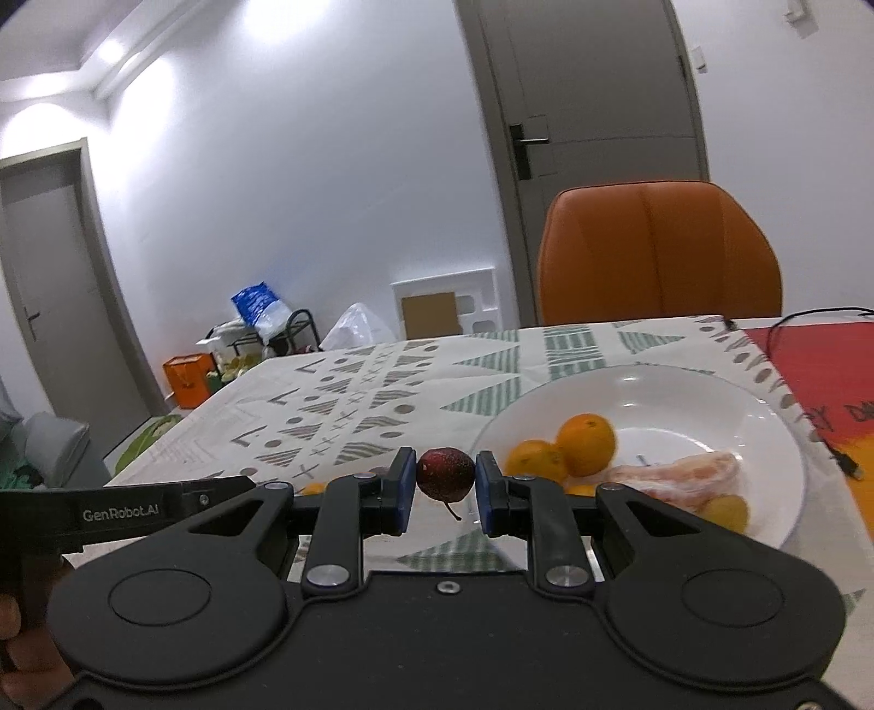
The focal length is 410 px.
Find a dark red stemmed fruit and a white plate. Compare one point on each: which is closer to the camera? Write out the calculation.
Dark red stemmed fruit: at (444, 472), depth ~ 12.3 cm
White plate: at (666, 415), depth ~ 27.1 cm
Compare the depths: 12.3 < 27.1
Closer: dark red stemmed fruit
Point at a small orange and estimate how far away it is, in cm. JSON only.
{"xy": [587, 439], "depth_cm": 24.0}
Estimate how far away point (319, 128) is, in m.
1.567
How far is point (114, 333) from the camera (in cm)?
206.8
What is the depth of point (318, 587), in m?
0.052
